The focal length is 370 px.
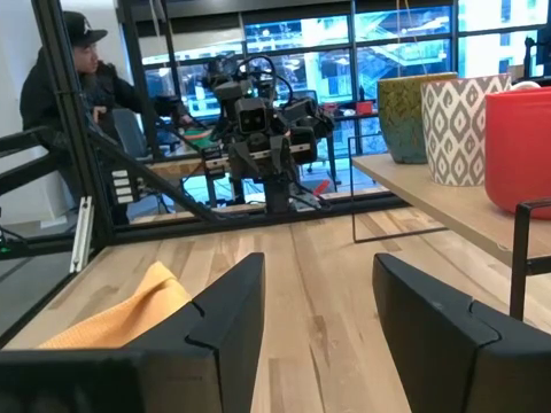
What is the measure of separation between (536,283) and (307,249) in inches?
12.71

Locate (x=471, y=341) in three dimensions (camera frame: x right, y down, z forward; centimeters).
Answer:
(3.3, 2.3, 6.0)

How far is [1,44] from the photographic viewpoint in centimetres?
282.8

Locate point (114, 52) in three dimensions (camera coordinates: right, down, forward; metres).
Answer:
(-1.417, -1.362, 3.349)

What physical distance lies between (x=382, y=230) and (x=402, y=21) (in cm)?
395.6

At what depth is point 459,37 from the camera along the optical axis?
372.6 centimetres

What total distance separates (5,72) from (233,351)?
3613 mm

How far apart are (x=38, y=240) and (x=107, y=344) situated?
1.738 feet

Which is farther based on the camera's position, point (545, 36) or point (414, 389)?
point (545, 36)

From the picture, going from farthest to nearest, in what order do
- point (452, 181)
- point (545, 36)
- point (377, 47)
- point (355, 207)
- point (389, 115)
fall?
point (377, 47)
point (545, 36)
point (355, 207)
point (389, 115)
point (452, 181)

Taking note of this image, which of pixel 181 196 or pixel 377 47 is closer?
pixel 181 196

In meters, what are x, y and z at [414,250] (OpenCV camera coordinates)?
(0.215, 0.068, 0.564)

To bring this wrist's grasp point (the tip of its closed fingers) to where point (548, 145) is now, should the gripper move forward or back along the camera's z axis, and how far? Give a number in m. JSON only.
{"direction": "forward", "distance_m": 0.125}

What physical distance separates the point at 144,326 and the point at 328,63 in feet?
13.453

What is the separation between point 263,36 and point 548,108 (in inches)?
166.41

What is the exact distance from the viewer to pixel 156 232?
75.1 centimetres

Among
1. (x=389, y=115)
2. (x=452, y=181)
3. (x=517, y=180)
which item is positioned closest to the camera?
(x=517, y=180)

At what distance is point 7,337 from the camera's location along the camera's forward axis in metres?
0.470

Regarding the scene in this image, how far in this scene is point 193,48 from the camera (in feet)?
13.400

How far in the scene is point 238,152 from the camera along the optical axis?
23.01 inches

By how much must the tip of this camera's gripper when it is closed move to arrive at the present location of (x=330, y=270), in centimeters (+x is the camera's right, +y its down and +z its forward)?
(6.3, 7.3, 42.8)

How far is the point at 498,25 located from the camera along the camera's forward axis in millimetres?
3587

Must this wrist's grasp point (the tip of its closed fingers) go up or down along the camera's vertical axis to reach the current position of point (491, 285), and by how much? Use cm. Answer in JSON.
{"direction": "down", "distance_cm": 7.8}

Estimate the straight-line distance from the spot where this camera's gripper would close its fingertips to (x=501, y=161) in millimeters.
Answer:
219

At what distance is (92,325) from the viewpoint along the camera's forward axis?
36.2 centimetres

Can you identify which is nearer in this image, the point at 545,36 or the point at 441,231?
the point at 441,231

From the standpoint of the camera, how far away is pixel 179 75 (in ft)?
12.413
